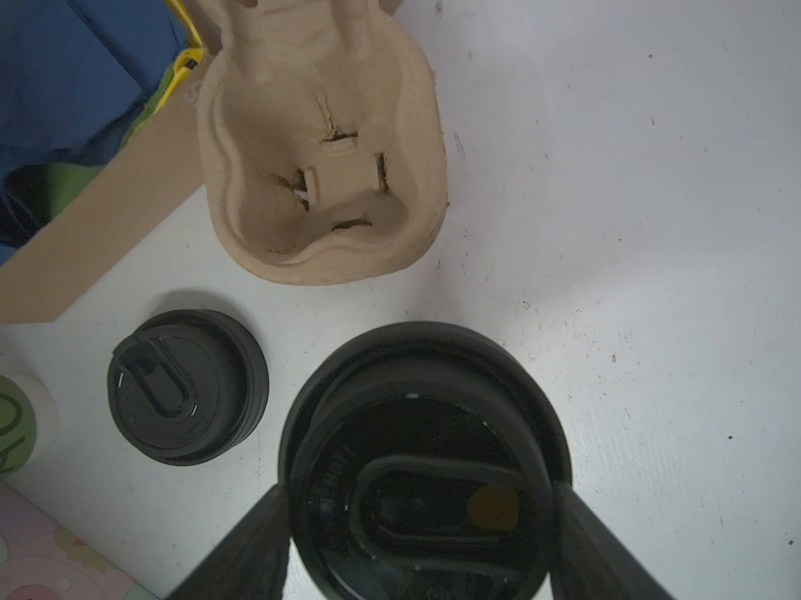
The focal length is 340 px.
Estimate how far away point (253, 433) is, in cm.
22.0
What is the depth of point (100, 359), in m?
0.230
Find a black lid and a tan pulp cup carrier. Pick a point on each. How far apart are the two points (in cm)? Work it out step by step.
Black lid: pixel (188, 386), depth ≈ 19.0 cm
Tan pulp cup carrier: pixel (322, 138), depth ≈ 17.5 cm
Difference in the image plane ≈ 14.7 cm
Depth difference = 19.0 - 17.5 = 1.5 cm
Total distance = sqrt(difference in the image plane^2 + depth difference^2) = sqrt(14.7^2 + 1.5^2) = 14.8 cm
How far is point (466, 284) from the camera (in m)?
0.206
